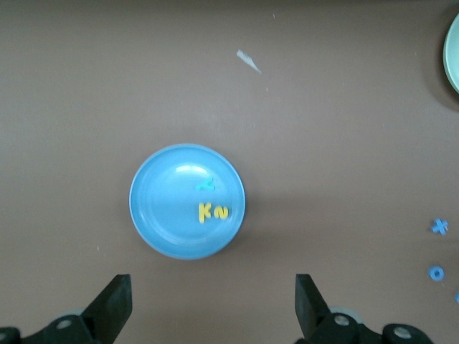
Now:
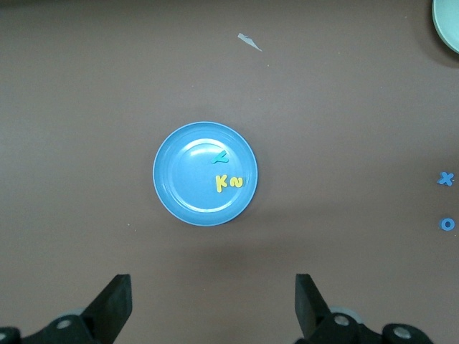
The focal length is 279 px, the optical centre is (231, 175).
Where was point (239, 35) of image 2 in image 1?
[239, 52]
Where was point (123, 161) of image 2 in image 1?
[97, 179]
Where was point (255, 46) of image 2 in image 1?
[254, 66]
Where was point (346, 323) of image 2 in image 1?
on the gripper
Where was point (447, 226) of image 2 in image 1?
[436, 275]
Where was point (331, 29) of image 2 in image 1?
[338, 57]
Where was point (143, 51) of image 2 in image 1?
[130, 58]
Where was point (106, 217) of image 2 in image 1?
[73, 239]
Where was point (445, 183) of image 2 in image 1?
[438, 231]
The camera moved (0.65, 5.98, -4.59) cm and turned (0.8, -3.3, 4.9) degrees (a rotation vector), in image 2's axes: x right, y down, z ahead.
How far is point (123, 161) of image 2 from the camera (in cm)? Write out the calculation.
Match in image 1: (97, 179)
Lens distortion: small
Without the rotation = (97, 179) rotated by (-0.8, 3.3, -4.9) degrees = (117, 193)
Shift in y = 193 - 161 = 32 px
Pixels from centre = 193 - 175 = 18 px
Depth = (focal length · move down - pixels from centre · move ahead) / shift = (279 · 5.98 - 18 · (-4.59)) / 32 = (1668.42 - (-82.62)) / 32 = 1751.04 / 32 = 54.7 cm
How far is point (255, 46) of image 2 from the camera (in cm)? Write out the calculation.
Match in image 1: (254, 66)
Lens distortion: small
Without the rotation = (254, 66) rotated by (-0.8, 3.3, -4.9) degrees = (261, 68)
Shift in y = 68 - 46 = 22 px
Pixels from centre = 68 - 175 = -107 px
Depth = (focal length · move down - pixels from centre · move ahead) / shift = (279 · 5.98 - (-107) · (-4.59)) / 22 = (1668.42 - 491.13) / 22 = 1177.29 / 22 = 53.5 cm
